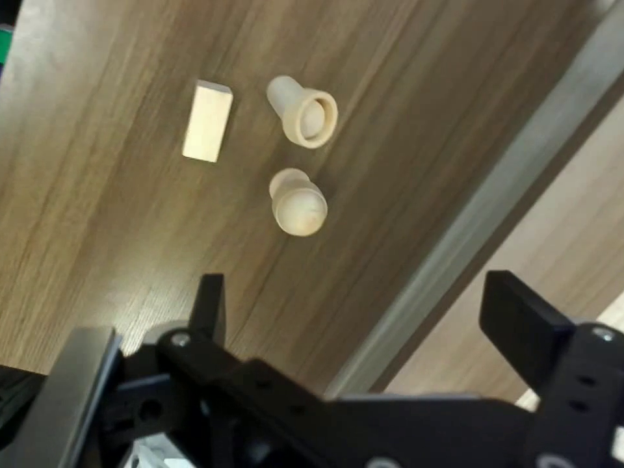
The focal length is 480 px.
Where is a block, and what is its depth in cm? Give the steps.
Position in the image: (212, 95)
Edges: (199, 159), (216, 84)
Size in the image = sqrt((216 - 199)**2 + (159 - 84)**2) = 77 px
True size ~ 6.4 cm
Depth = focal length * true size / size in the image = 480 * 6.4 / 77 = 39.9 cm
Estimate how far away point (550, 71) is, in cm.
45.4
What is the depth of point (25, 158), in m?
0.42
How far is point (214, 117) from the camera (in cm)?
39.6
